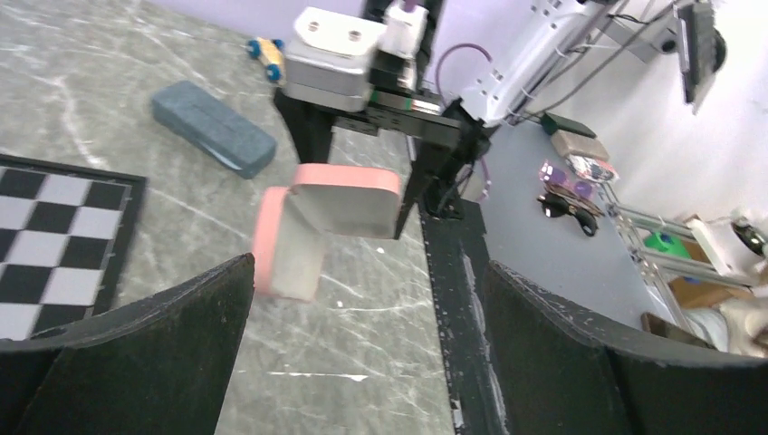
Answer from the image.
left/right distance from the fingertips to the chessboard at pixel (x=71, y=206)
My estimate is 31.2 cm to the left.
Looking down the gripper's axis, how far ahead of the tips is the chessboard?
Around 17.4 cm forward.
